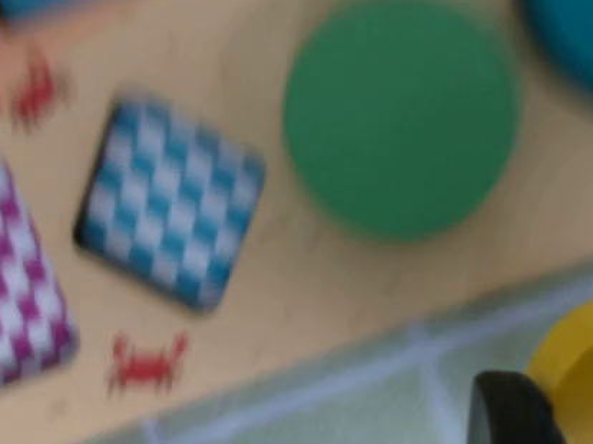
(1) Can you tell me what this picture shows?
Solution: A blurry view of a tan surface decorated with red crabs, holding a green disc and checkered items in blue and magenta, with a tiled area below and a yellow and black object at the lower right edge.
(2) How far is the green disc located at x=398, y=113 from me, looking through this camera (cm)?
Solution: 12.2
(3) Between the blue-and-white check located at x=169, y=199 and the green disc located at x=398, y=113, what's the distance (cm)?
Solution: 3.7
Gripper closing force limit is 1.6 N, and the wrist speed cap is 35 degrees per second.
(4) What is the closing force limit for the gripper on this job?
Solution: 1.6 N
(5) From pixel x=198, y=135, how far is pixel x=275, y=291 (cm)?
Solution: 2.7
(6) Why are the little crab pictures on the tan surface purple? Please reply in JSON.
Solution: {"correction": "The crab pictures are not purple; they are red."}
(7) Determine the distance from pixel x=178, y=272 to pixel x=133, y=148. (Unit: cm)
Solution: 2.0
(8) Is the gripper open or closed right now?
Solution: Can't tell from this view
